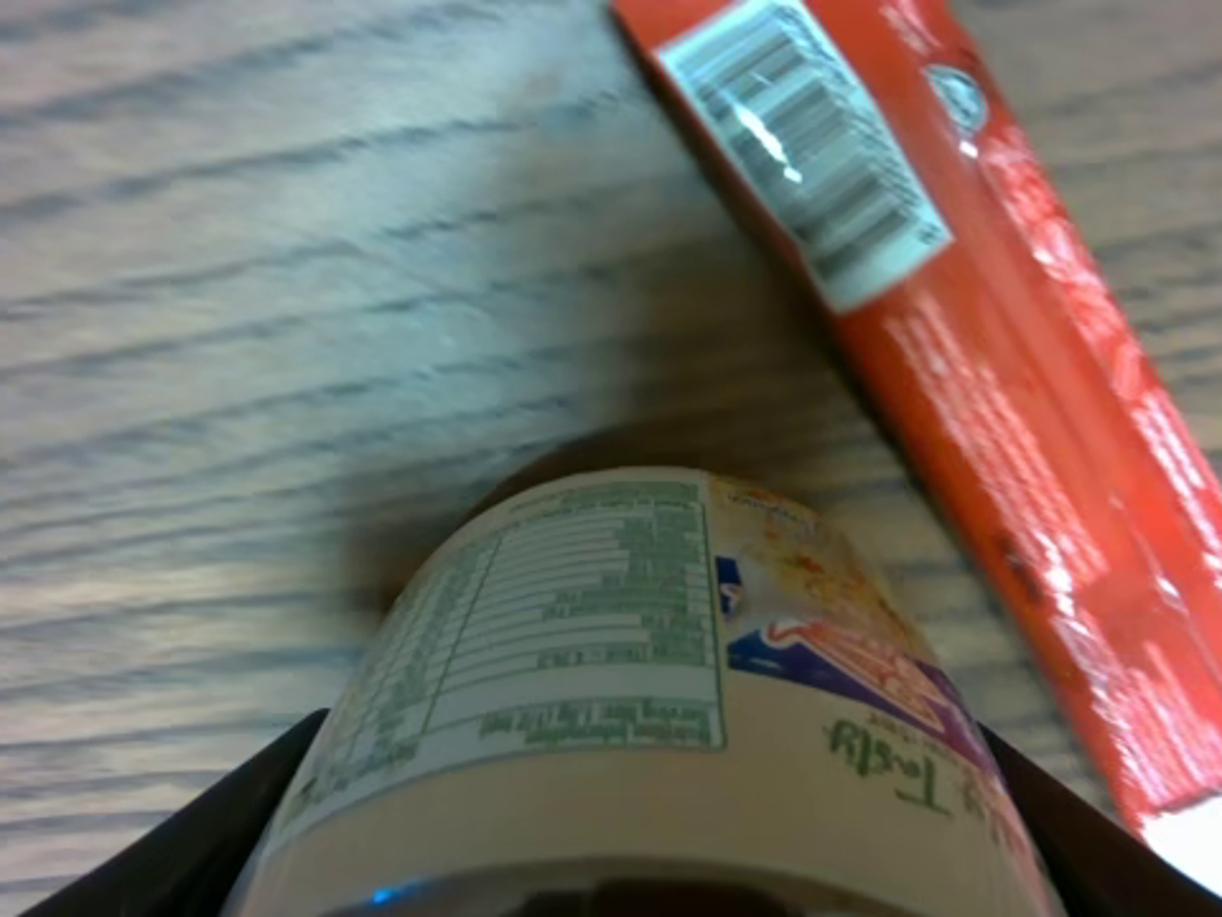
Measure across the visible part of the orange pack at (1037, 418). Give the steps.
Real span: about 2.8 cm
Edge pixels: (931, 486), (1142, 352)
Span in the image = sqrt((1142 - 931)^2 + (486 - 352)^2) = 250 px
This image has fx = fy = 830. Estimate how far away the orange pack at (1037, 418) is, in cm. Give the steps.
Distance from the camera = focal length * real span / span in the image = 830 * 2.8 / 250 = 9.3 cm
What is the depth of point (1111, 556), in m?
0.100
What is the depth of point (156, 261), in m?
0.094
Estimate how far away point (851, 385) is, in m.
0.102
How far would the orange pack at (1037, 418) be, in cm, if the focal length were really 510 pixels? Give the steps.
Distance from the camera = focal length * real span / span in the image = 510 * 2.8 / 250 = 5.7 cm
